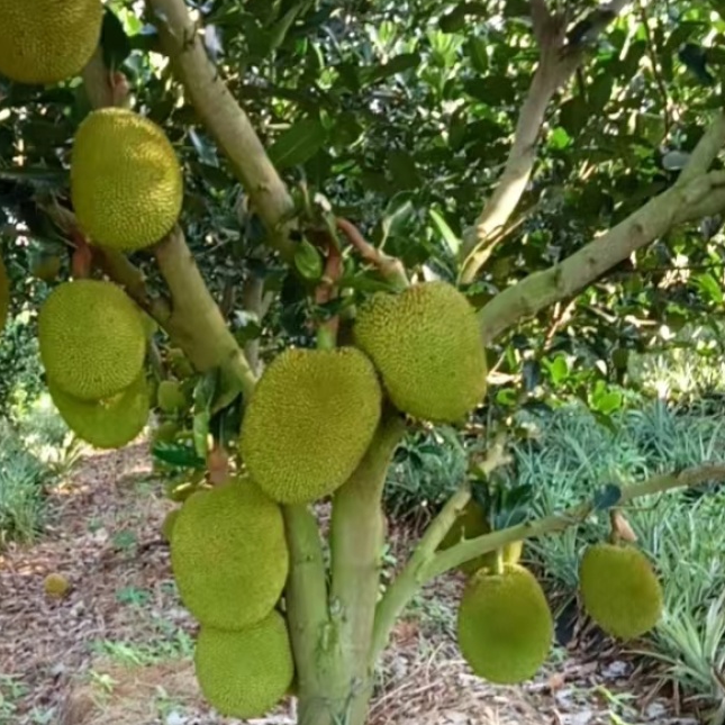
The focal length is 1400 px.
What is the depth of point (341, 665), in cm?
258.1
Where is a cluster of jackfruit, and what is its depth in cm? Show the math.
Location: (234, 595)
Edge pixels: (221, 487), (251, 714)
Span in pixels = sqrt((251 - 221)^2 + (714 - 487)^2) = 229 px
Actual span ≈ 39.3 cm
Distance = focal length * actual span / span in pixels = 1400 * 39.3 / 229 = 240.3 cm
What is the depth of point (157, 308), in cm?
247.7
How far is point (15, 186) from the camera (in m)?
2.348
